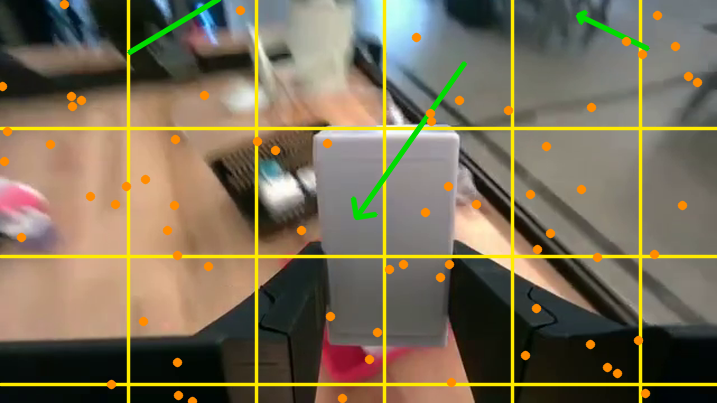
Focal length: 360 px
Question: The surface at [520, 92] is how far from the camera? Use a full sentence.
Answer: In this image, the depth of the surface at [520, 92] is roughly 2.43 m.

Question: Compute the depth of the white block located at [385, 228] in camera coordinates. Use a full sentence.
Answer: In this image, the depth of the white block located at [385, 228] is roughly 0.10 m.

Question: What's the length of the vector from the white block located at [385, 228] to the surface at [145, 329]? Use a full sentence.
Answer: The segment joining the white block located at [385, 228] and the surface at [145, 329] has a length of 0.31 m.

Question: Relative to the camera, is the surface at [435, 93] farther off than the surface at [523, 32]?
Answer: no

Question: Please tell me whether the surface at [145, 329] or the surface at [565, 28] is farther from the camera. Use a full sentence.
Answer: Between the surface at [145, 329] and the surface at [565, 28], the more distant from the lens is the surface at [565, 28].

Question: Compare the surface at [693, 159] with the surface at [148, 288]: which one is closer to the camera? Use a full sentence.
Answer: In this photo, of the surface at [693, 159] and the surface at [148, 288], the one closer to the camera is the surface at [148, 288].

